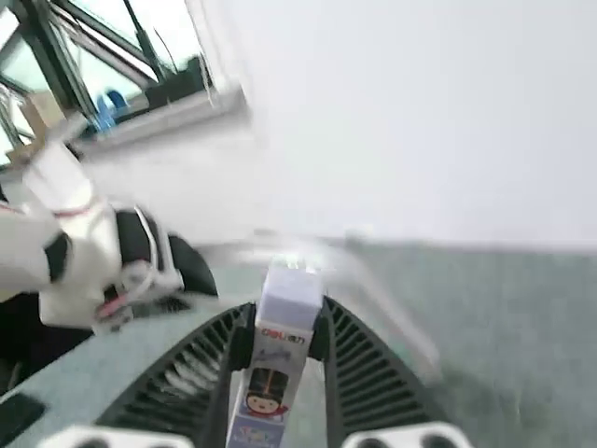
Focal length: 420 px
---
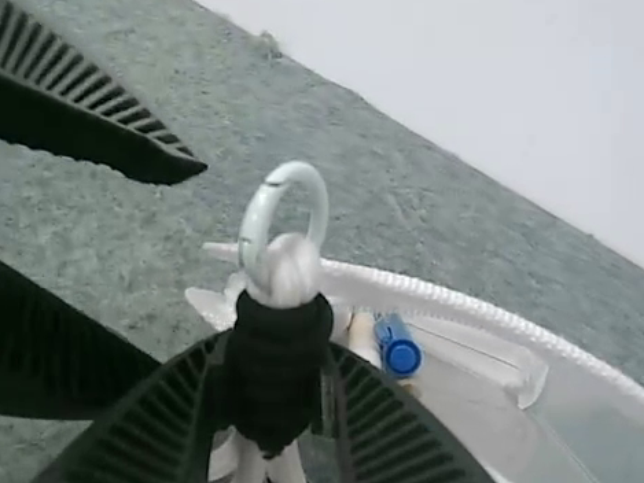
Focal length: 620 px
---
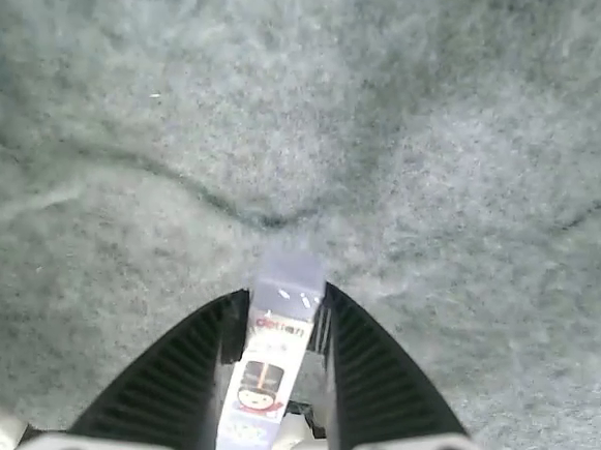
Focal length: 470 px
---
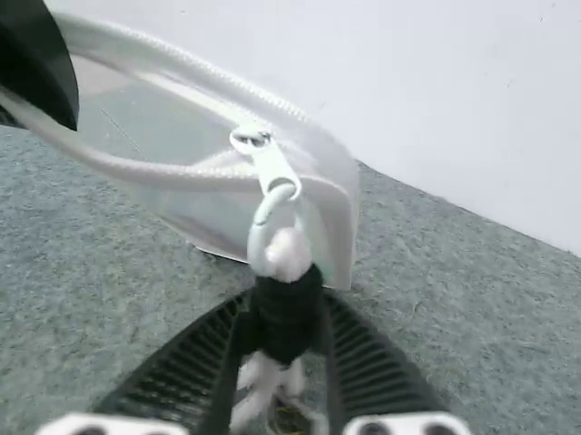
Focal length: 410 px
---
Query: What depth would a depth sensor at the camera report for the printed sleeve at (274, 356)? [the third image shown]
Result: 5.0 inches
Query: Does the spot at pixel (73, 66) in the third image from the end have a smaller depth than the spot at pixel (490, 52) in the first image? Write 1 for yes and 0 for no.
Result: 1
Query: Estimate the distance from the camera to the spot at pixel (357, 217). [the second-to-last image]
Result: 7.6 inches
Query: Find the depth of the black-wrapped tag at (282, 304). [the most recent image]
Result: 4.6 inches
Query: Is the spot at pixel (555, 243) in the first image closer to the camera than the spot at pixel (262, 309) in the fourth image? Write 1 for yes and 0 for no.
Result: 0
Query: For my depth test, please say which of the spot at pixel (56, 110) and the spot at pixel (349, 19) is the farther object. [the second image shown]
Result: the spot at pixel (349, 19)
